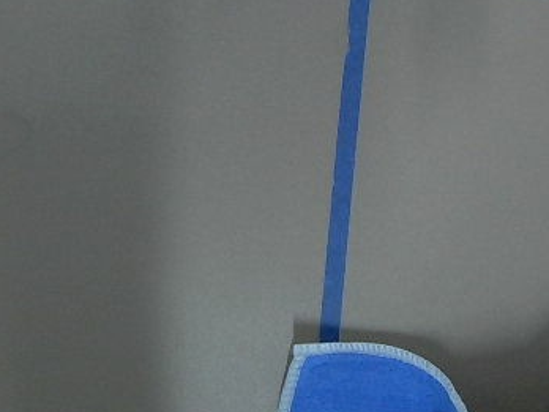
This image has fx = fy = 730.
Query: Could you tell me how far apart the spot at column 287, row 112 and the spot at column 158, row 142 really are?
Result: Approximately 0.064 m.
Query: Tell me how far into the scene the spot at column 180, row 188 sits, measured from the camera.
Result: Depth: 0.358 m.
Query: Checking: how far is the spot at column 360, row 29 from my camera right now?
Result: 0.352 m.
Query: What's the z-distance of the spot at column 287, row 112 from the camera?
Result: Somewhere near 0.355 m.
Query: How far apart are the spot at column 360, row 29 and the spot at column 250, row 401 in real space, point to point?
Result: 0.191 m or so.
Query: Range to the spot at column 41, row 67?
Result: Around 0.351 m.
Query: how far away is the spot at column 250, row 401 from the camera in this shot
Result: About 0.370 m.
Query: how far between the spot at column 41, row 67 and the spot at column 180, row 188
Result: Somewhere around 0.088 m.
